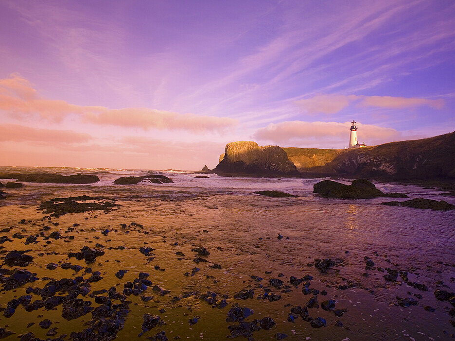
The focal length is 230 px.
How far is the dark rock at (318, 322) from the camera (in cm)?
421.9
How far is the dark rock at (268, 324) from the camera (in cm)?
419.5
